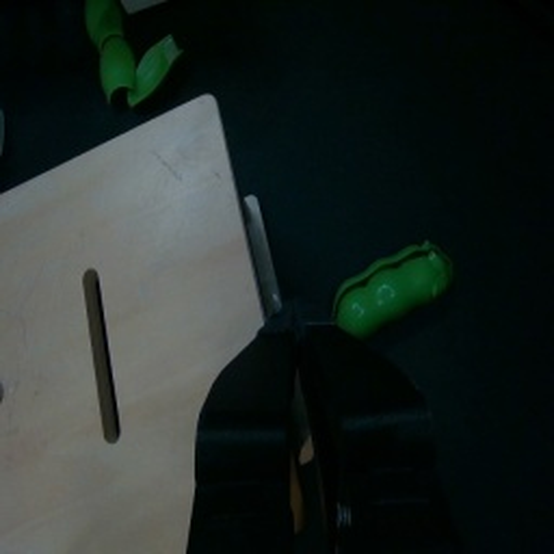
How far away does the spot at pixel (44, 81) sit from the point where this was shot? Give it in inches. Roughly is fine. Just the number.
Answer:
11
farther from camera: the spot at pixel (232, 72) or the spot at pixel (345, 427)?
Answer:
spot at pixel (232, 72)
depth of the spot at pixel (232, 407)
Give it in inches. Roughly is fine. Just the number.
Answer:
3
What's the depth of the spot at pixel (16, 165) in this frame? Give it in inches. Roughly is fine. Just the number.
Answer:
11
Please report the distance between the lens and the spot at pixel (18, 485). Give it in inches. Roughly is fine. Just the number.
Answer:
6
